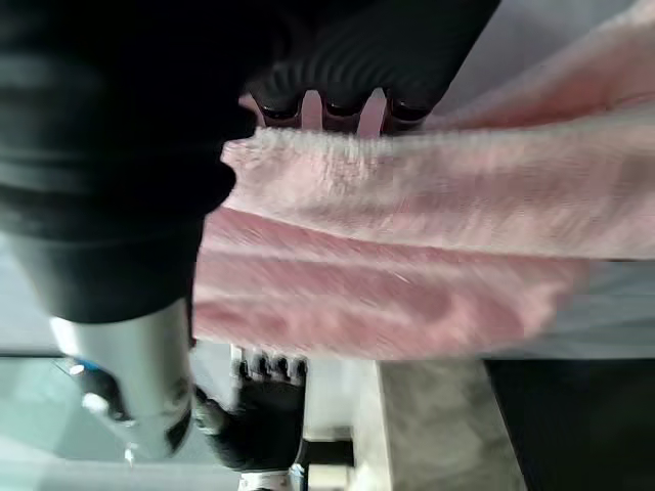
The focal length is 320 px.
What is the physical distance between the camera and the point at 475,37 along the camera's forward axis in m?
0.08

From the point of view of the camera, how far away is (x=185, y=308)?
0.07 meters

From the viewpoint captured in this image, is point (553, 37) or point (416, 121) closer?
point (416, 121)

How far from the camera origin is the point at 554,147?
0.444 ft

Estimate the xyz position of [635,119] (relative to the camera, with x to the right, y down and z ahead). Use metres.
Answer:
(0.136, -0.059, 0.133)

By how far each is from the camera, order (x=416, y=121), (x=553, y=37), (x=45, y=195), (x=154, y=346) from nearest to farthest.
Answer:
(x=45, y=195) < (x=154, y=346) < (x=416, y=121) < (x=553, y=37)

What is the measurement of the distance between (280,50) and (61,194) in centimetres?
5.0

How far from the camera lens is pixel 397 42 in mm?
72

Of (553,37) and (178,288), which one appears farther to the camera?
(553,37)

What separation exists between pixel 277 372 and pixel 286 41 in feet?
0.97

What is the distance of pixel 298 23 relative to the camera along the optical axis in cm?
6.5

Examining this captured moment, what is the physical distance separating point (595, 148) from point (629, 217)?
1.68 inches

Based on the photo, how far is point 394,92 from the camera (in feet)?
0.33

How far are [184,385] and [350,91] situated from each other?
9.3 cm

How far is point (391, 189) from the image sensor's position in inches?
4.64

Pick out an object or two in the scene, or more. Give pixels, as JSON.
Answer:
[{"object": "towel", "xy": [409, 257]}]

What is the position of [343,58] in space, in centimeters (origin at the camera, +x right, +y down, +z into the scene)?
(0.8, -4.6, 7.5)

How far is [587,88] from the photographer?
0.458ft
